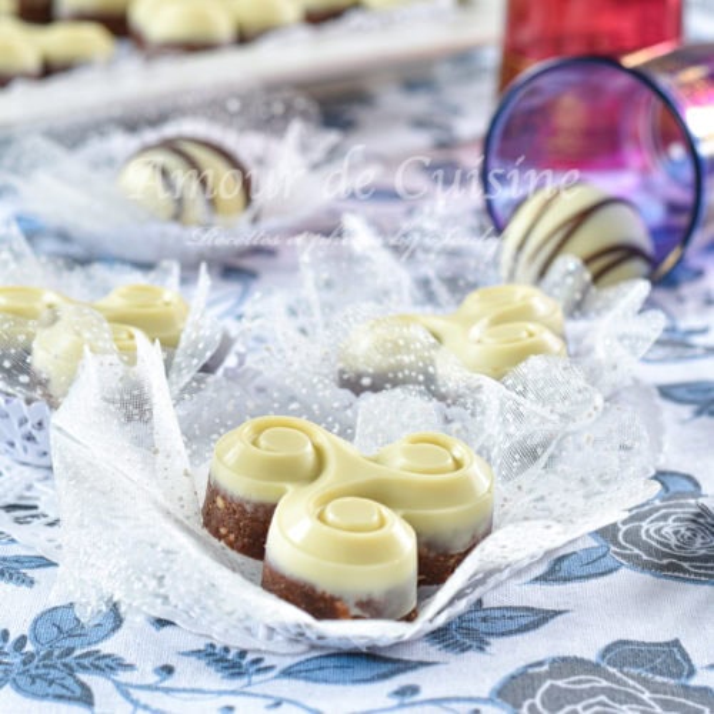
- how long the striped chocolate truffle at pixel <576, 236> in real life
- 1.2 inches, roughly.
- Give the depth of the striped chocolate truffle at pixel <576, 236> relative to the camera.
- Maybe 17.3 inches.
